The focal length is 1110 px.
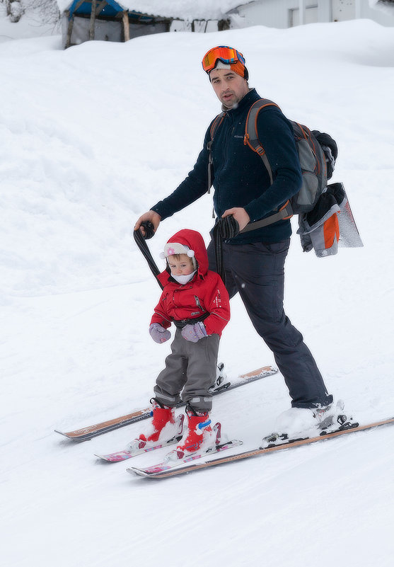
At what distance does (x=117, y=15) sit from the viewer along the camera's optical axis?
1607 inches

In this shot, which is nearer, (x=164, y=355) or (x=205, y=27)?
(x=164, y=355)

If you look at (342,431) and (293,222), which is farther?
(293,222)

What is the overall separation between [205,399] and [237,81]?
178cm

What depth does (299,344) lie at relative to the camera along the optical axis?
644 centimetres

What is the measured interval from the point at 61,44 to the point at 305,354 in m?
34.9

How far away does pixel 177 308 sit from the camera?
6.47 metres

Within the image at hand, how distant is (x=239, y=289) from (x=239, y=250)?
0.86 feet

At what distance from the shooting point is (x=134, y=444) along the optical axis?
21.4 feet

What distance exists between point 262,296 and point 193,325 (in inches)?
16.4

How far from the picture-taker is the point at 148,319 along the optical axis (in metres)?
11.5

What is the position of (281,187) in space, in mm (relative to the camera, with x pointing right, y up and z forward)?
(424, 481, 5531)

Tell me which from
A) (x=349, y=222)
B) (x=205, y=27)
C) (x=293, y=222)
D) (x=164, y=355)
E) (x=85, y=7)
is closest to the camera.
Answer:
(x=349, y=222)

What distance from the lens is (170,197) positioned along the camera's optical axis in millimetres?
7043

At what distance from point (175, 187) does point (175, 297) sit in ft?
43.2

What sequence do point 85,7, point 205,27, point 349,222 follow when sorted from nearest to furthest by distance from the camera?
point 349,222, point 85,7, point 205,27

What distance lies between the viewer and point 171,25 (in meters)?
45.7

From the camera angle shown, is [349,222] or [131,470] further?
[349,222]

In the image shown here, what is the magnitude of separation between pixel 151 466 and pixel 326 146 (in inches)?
80.2

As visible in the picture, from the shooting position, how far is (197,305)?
6336 millimetres

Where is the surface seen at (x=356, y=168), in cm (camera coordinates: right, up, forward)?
(314, 226, 2186)

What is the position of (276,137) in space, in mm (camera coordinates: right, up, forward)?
(406, 740, 5621)

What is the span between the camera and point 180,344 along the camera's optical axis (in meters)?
6.52
